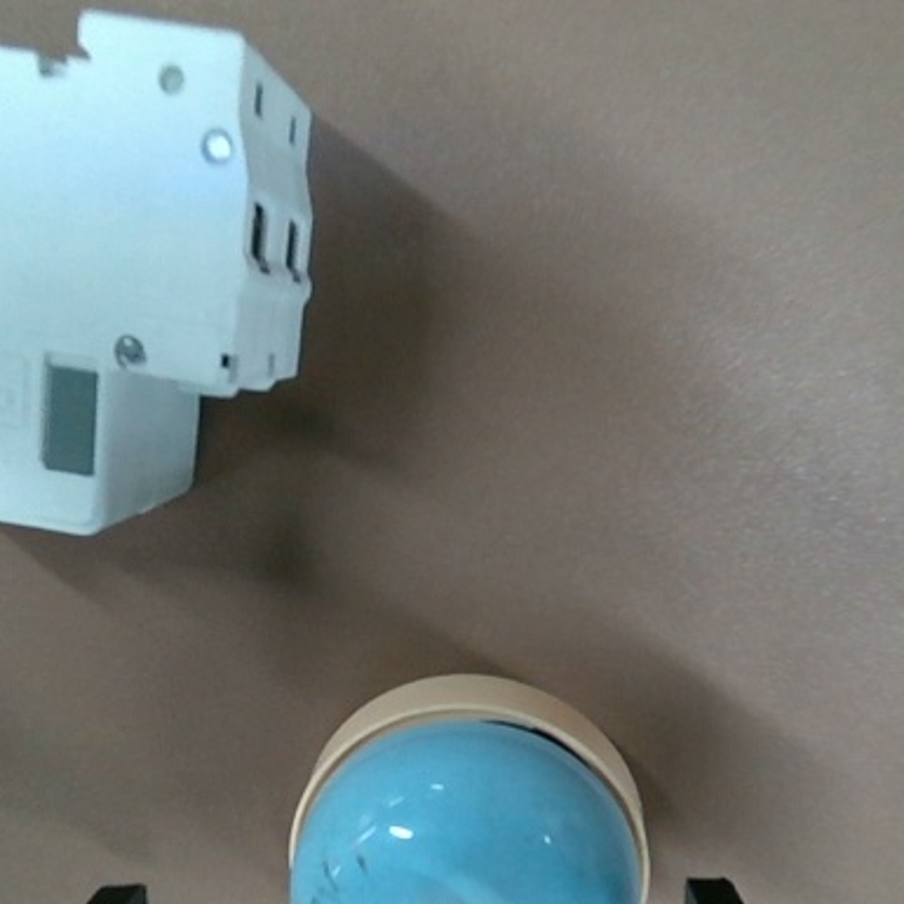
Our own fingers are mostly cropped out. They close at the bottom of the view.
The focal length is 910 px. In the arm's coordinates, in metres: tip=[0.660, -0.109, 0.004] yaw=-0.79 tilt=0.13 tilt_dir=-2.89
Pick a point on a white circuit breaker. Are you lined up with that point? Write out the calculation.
White circuit breaker: at (24, 268)
Spot straight below the gripper: (417, 897)
Offset right in the image: about -0.044 m
Offset up in the image: about 0.107 m
Image right, in the arm's axes = (cos(yaw), sin(yaw)) = (cos(-0.79), sin(-0.79)) = (0.704, -0.710)
Image up, in the arm's axes = (-sin(yaw), cos(yaw)) = (0.710, 0.704)
Move = offset right * image right + offset up * image up = -0.044 * (0.704, -0.710) + 0.107 * (0.710, 0.704) = (0.045, 0.107) m
Target = tip + move = (0.660, -0.109) + (0.045, 0.107) = (0.705, -0.002) m
Distance to move = sqrt(0.045^2 + 0.107^2) = 0.116 m
Lined up (within 0.02 m)? 0.116 >= 0.02, so no
